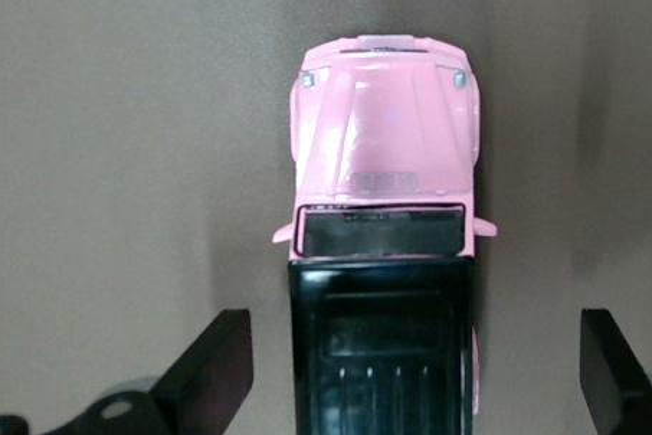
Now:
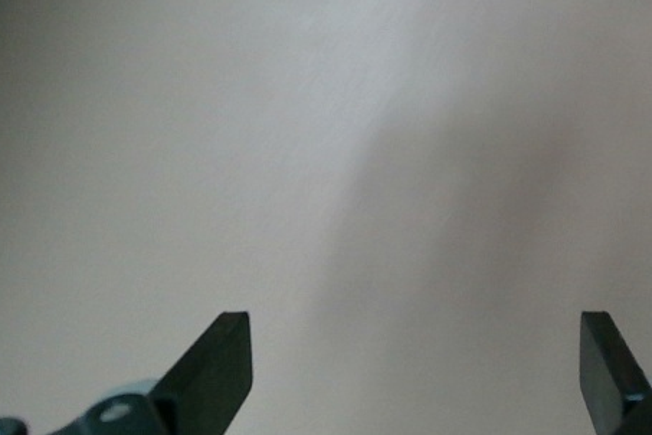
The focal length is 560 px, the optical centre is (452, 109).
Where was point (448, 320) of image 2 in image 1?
out of view
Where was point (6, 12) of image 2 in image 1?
out of view
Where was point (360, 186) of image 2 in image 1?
out of view
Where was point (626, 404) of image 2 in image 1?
on the gripper
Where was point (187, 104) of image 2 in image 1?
out of view
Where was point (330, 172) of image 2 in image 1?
out of view
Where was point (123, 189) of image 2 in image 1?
out of view
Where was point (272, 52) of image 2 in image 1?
out of view
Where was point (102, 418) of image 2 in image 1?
on the gripper
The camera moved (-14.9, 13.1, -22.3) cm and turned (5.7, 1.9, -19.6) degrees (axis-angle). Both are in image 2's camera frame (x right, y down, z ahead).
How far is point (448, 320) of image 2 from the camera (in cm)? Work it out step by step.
In image 1: out of view, so can't triangulate
Depth by eye ~ 39.3 cm
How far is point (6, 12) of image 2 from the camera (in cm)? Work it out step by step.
In image 1: out of view, so can't triangulate
Depth by eye ~ 36.2 cm
